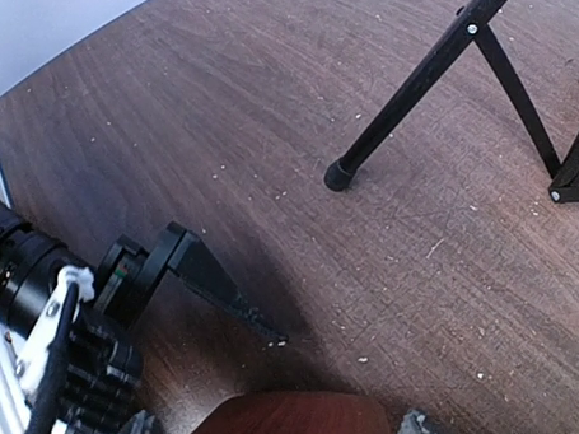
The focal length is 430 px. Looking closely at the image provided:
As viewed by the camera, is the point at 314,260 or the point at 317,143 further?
the point at 317,143

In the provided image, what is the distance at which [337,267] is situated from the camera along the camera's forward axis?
281 millimetres

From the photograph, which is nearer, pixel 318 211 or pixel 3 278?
pixel 3 278

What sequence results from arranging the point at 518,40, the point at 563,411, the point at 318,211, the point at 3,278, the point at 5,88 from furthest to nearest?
the point at 5,88 > the point at 518,40 > the point at 318,211 > the point at 563,411 > the point at 3,278

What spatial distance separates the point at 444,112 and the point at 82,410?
0.329m

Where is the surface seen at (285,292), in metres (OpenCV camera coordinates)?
(-0.002, 0.048, 0.277)

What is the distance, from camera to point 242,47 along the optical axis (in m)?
0.419

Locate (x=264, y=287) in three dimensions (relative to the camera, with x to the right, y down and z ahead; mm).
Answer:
(-17, 46, 281)

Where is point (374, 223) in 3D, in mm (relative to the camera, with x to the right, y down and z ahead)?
(58, 4, 293)

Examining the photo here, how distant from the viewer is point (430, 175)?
30.8cm

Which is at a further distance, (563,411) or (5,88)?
(5,88)

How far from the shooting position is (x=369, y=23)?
413 millimetres

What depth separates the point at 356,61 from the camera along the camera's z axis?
38.2 centimetres

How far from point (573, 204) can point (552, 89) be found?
0.414ft

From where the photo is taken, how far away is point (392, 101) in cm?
23.3

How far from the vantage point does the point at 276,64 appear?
396 millimetres

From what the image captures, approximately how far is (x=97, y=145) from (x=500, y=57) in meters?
0.342

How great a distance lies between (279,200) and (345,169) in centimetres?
5.5

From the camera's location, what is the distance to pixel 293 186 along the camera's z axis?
31.9cm

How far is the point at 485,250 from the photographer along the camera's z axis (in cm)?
27.1

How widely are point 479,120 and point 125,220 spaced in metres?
0.298

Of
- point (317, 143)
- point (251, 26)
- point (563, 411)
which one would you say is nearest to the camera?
point (563, 411)

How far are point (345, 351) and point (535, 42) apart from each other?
0.361 m
